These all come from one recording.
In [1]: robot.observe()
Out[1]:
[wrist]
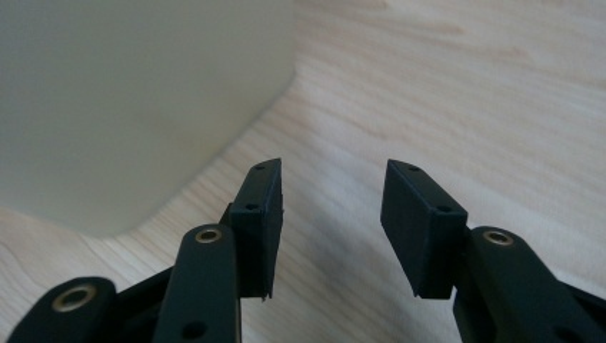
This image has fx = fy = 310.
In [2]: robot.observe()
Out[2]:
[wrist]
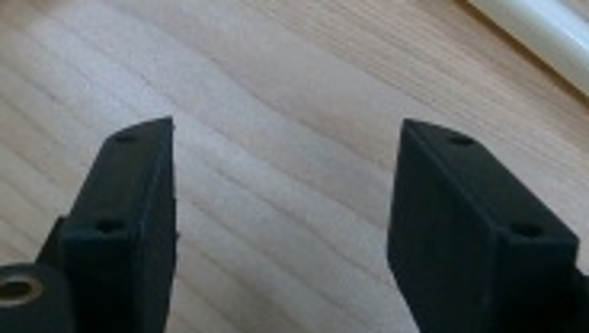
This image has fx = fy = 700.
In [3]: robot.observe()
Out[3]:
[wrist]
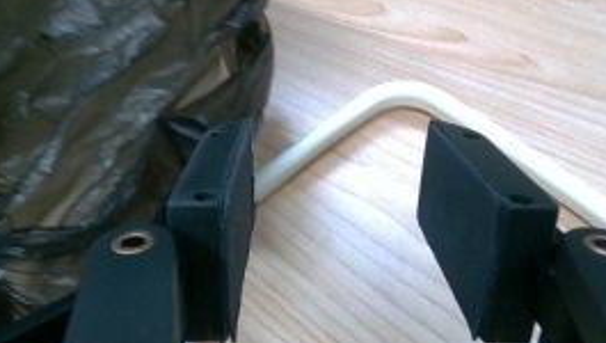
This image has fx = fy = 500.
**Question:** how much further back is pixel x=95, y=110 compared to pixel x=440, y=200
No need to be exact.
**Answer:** 0.05 m

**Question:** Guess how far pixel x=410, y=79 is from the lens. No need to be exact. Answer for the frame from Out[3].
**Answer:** 0.26 m

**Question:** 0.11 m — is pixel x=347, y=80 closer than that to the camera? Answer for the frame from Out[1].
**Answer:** nope

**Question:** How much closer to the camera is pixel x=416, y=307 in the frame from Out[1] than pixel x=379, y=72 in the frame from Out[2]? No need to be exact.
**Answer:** 0.04 m

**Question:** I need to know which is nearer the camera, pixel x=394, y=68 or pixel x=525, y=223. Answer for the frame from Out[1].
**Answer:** pixel x=525, y=223

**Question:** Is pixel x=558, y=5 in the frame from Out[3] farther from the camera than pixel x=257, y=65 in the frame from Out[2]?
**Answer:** yep

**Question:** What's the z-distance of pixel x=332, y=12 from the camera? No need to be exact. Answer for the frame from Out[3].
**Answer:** 0.29 m

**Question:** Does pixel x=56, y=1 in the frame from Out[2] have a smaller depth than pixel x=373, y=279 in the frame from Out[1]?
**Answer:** nope

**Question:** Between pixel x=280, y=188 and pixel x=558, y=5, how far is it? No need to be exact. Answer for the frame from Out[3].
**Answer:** 0.18 m

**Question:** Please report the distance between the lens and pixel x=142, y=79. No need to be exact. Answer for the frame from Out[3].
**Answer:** 0.15 m

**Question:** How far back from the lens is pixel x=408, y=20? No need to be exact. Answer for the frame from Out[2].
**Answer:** 0.17 m

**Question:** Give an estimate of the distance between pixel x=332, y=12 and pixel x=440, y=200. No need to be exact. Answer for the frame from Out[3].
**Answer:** 0.22 m

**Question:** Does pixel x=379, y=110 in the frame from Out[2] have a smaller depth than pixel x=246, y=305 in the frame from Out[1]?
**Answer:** nope

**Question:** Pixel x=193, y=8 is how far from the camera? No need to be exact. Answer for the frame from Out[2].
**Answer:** 0.16 m

